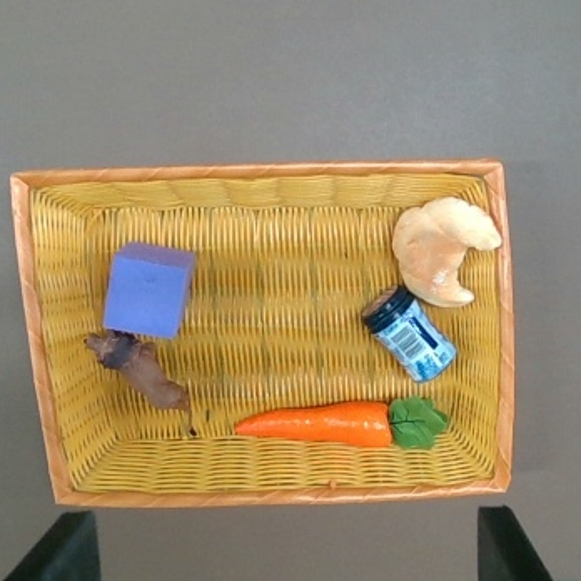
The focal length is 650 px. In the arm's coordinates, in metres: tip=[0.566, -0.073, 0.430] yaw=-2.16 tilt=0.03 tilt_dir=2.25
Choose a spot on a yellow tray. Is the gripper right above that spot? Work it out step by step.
Yellow tray: at (289, 239)
Going straight down, the gripper lands at: (320, 282)
Gap right in the picture ≈ -0.027 m
Gap up in the picture ≈ 0.040 m
Picture right, in the arm's axes = (cos(yaw), sin(yaw)) = (cos(-2.16), sin(-2.16)) = (-0.556, -0.831)
Picture up, in the arm's axes = (-sin(yaw), cos(yaw)) = (0.831, -0.556)
Move = gap right * picture right + gap up * picture up = -0.027 * (-0.556, -0.831) + 0.040 * (0.831, -0.556) = (0.048, 0.000) m
New position = tip + move = (0.566, -0.073) + (0.048, 0.000) = (0.614, -0.073) m
Length of the move = sqrt(0.048^2 + 0.000^2) = 0.048 m
Lined up (within 0.02 m)? 0.048 >= 0.02, so no
